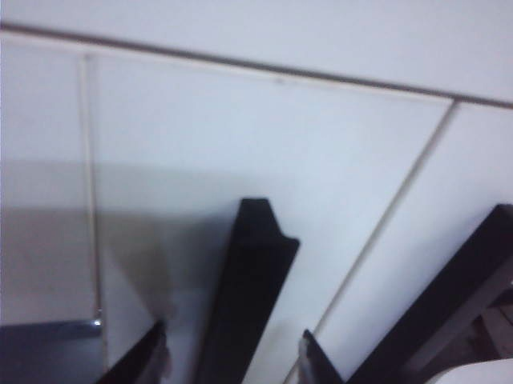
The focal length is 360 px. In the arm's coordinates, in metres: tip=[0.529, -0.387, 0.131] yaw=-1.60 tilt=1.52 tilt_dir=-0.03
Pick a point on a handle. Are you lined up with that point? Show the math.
Handle: at (248, 288)
Going straight down, the gripper lands at: (227, 338)
Offset right in the image ≈ 0.003 m
Offset up in the image ≈ -0.003 m
Image right, in the arm's axes = (cos(yaw), sin(yaw)) = (cos(-1.60), sin(-1.60)) = (-0.029, -1.000)
Image up, in the arm's axes = (-sin(yaw), cos(yaw)) = (1.000, -0.029)
Move = offset right * image right + offset up * image up = 0.003 * (-0.029, -1.000) + (-0.003) * (1.000, -0.029) = (-0.003, -0.003) m
Target = tip + move = (0.529, -0.387) + (-0.003, -0.003) = (0.526, -0.390) m
Distance to move = sqrt((-0.003)^2 + (-0.003)^2) = 0.004 m
Lined up (within 0.02 m)? 0.004 < 0.02, so yes
